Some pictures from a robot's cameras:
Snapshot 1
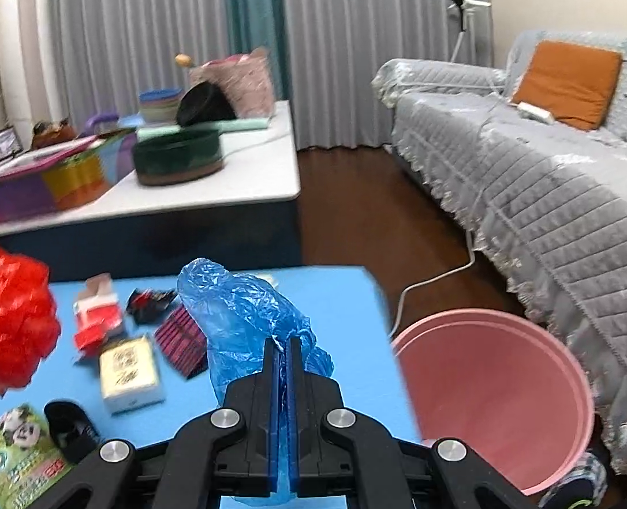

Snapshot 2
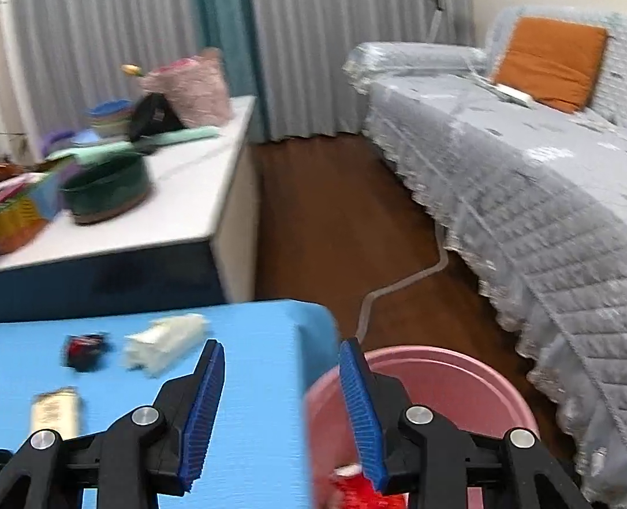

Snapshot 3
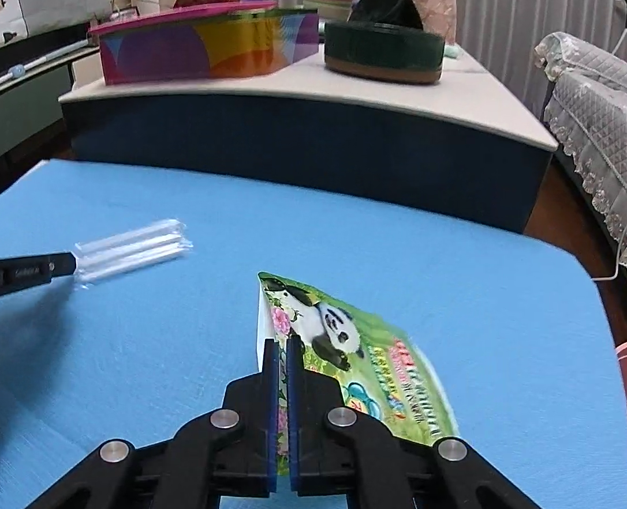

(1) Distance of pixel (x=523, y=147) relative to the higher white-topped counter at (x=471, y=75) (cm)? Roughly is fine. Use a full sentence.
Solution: The distance of the higher white-topped counter at (x=471, y=75) from pixel (x=523, y=147) is about 27 centimeters.
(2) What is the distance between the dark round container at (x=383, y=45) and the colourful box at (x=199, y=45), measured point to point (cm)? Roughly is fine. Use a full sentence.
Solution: The real-world distance between the dark round container at (x=383, y=45) and the colourful box at (x=199, y=45) is approximately 19 centimeters.
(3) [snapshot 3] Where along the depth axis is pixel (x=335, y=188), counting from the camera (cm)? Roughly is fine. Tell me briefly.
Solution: The distance between the lens and pixel (x=335, y=188) is 35 centimeters.
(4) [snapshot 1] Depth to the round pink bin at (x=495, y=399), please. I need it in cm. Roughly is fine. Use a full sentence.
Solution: From the lens, the round pink bin at (x=495, y=399) is about 43 centimeters away.
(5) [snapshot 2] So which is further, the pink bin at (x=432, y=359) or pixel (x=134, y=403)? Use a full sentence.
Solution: Between the pink bin at (x=432, y=359) and pixel (x=134, y=403), the one lying at greater depth is the pink bin at (x=432, y=359).
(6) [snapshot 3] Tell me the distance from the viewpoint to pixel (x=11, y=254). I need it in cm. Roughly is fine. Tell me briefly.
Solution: The range from the camera to pixel (x=11, y=254) is 26 centimeters.
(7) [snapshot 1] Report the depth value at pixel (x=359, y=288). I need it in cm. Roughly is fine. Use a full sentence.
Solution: From the look of it, pixel (x=359, y=288) is 42 centimeters from the camera.
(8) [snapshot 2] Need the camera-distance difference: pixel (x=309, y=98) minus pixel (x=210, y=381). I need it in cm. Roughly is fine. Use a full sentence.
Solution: The front-to-back separation from pixel (x=210, y=381) back to pixel (x=309, y=98) is 196 centimeters.
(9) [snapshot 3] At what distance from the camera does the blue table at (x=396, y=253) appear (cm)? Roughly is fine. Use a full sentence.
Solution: Relative to the camera, the blue table at (x=396, y=253) sits at a depth of 29 centimeters.
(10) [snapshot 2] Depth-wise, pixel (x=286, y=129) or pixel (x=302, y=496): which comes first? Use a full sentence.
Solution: The nearer to the camera, of pixel (x=286, y=129) and pixel (x=302, y=496), is pixel (x=302, y=496).
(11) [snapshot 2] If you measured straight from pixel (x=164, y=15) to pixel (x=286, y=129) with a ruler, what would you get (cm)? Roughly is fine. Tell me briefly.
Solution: From pixel (x=164, y=15) to pixel (x=286, y=129) it is 108 centimeters.
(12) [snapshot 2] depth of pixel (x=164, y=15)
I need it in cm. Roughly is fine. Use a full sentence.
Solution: From the look of it, pixel (x=164, y=15) is 162 centimeters from the camera.
